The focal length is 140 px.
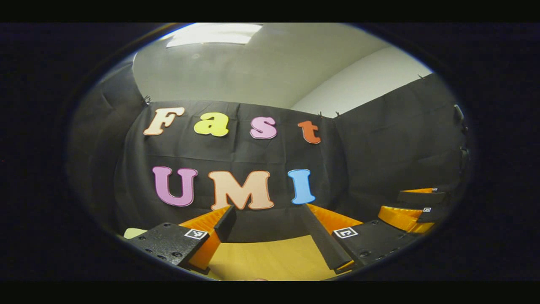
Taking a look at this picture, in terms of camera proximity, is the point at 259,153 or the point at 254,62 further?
the point at 254,62

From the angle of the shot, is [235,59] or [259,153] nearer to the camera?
[259,153]

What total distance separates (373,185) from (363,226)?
0.817 meters

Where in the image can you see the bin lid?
(133, 232)

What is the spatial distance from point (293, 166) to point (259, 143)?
27.5 centimetres

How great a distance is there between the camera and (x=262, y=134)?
35.36 inches

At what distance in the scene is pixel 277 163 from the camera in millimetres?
806

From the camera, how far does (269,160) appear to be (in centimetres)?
80.3

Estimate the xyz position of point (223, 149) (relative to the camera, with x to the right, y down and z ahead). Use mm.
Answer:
(-281, -29, 767)

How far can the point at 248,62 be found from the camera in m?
1.589

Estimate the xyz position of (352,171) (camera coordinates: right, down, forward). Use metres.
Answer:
(0.541, 0.133, 0.753)

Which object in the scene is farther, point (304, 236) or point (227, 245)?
point (304, 236)

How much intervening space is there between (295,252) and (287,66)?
8.424 feet

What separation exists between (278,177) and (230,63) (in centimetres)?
200.5

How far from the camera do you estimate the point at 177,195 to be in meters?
0.576

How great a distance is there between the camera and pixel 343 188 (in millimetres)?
760

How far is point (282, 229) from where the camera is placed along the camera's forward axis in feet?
2.277

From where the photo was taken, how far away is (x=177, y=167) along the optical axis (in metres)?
0.621
